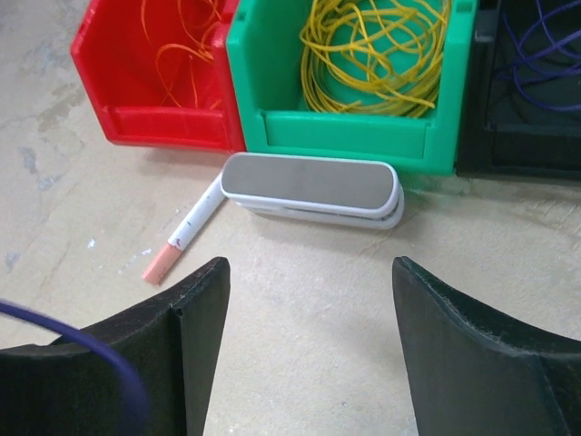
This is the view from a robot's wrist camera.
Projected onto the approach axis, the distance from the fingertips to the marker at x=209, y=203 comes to 10 centimetres.
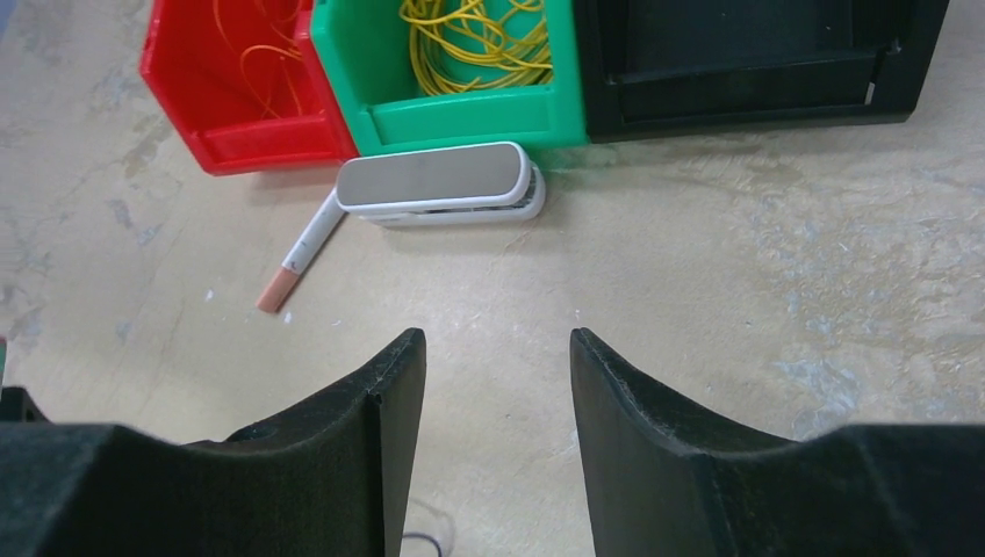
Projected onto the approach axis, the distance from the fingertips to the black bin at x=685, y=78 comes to 11 centimetres.
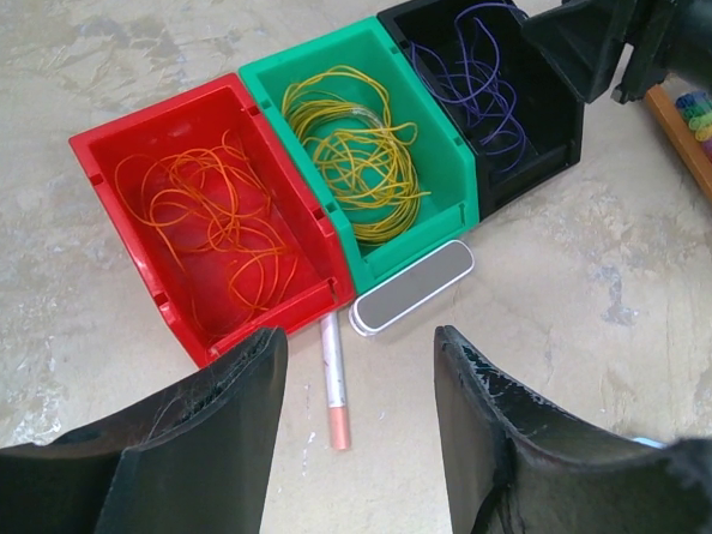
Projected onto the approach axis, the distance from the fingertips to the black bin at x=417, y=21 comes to 35 centimetres.
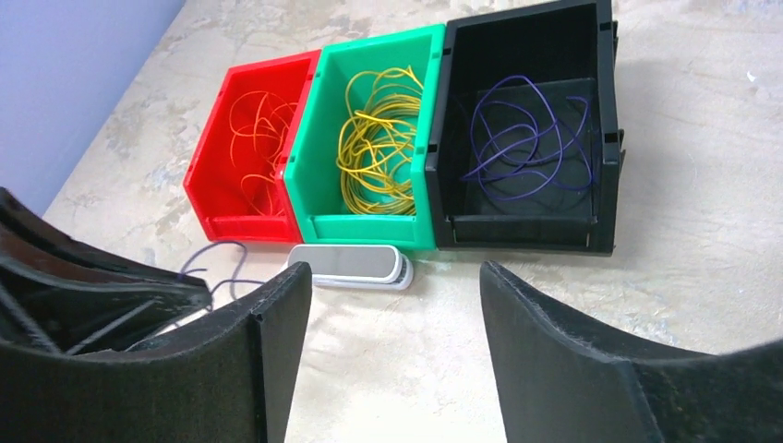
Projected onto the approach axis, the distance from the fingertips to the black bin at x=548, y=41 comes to 23 centimetres.
